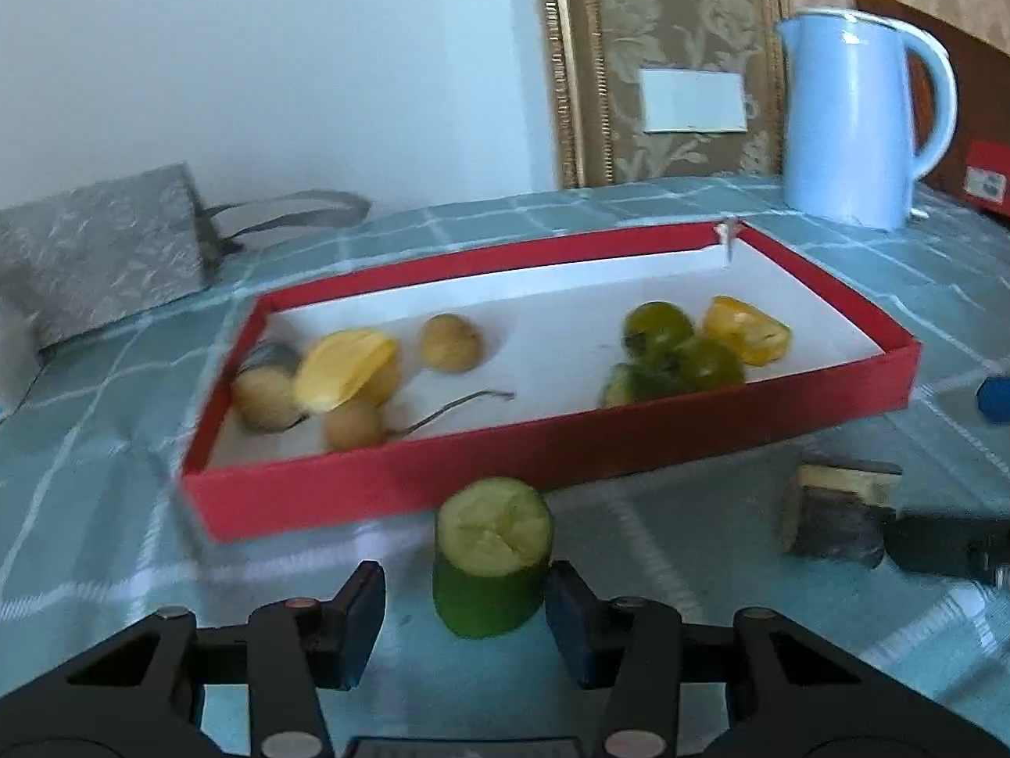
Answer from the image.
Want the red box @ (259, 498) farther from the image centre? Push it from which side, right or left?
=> right
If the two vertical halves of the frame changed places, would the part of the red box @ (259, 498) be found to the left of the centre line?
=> no
